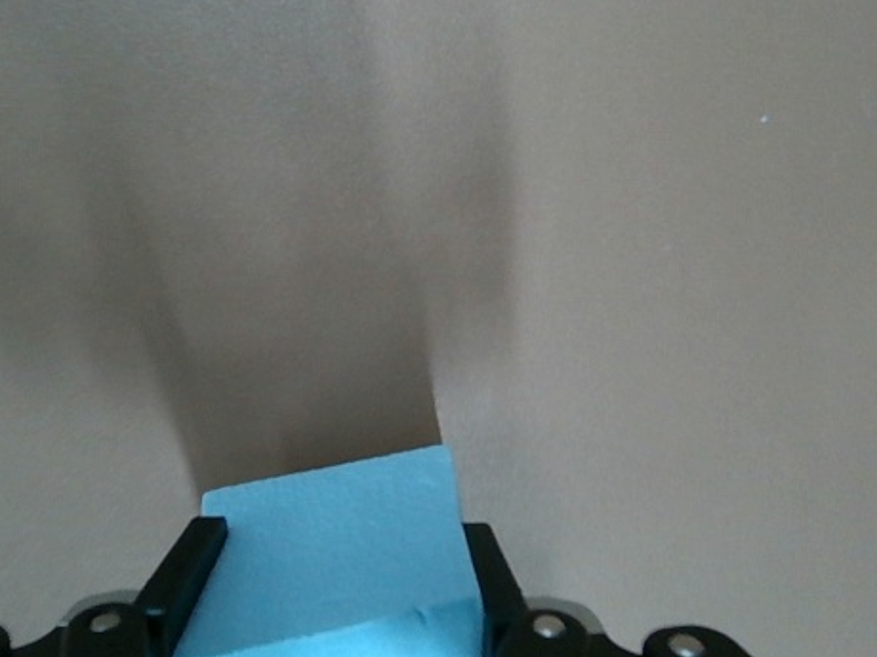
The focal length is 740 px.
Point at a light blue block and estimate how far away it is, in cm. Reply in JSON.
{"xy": [332, 638], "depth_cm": 12.2}
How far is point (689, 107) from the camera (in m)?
0.179
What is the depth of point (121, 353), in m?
0.178
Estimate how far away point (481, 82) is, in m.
0.172
